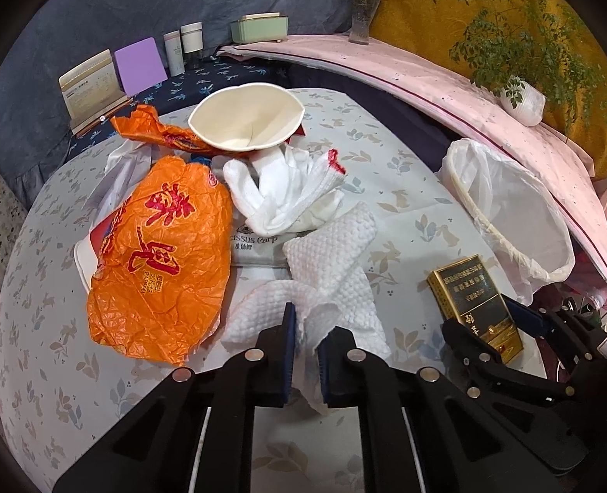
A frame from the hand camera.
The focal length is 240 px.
The camera sees the squashed paper cup at pixel (247, 119) at a depth of 15.4cm.
From the viewpoint of this photo, point (408, 96) is 35.4cm away.
Seen from the camera, the crumpled white paper towel at pixel (331, 259) lies at a depth of 11.9cm.
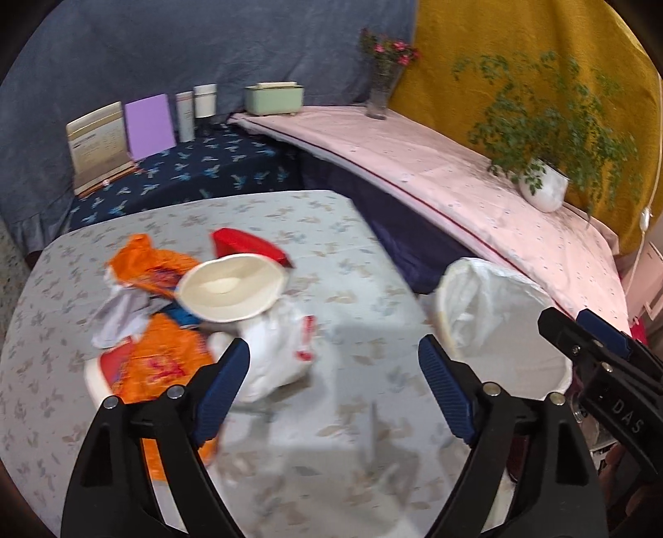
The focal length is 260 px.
The camera sees the table at pixel (332, 232) at a depth of 37.1cm.
From the viewpoint of this photo, point (221, 274) is 18.0cm away.
Seen from the camera, point (257, 476) lies at a depth of 14.5cm.
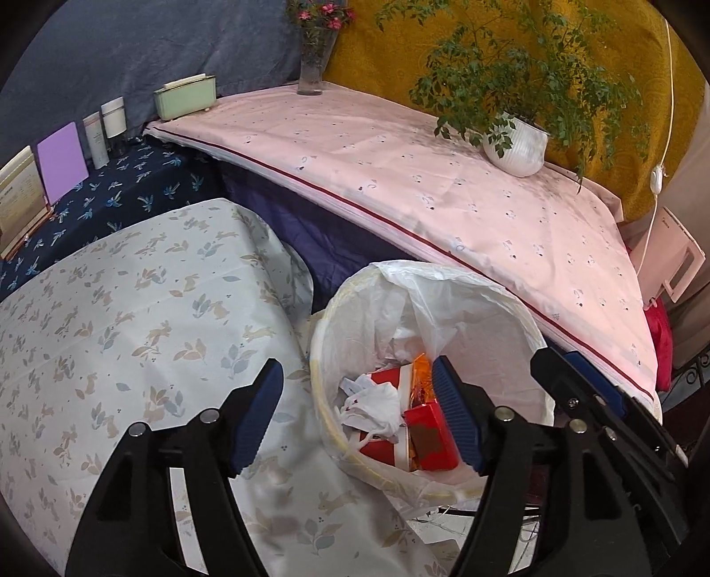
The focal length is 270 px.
The camera sees the pink cloth at pixel (443, 190) at a depth of 39.4cm.
From the viewpoint of this photo, point (372, 137) is 50.9cm away.
Seen from the camera, point (304, 236) lies at a depth of 68.0cm.
